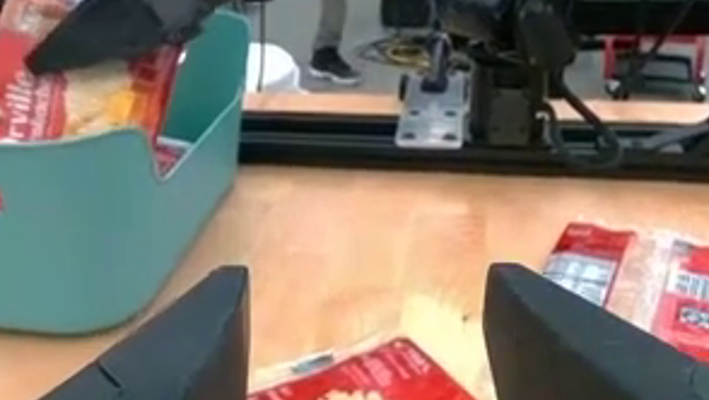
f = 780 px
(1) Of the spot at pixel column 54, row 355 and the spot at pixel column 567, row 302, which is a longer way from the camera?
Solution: The spot at pixel column 54, row 355
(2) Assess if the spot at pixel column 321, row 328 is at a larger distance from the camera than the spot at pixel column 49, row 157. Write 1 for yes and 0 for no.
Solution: 1
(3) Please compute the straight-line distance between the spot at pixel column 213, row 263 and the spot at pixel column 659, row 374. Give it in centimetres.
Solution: 42.1 centimetres
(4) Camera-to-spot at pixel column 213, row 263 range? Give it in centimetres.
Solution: 47.9 centimetres
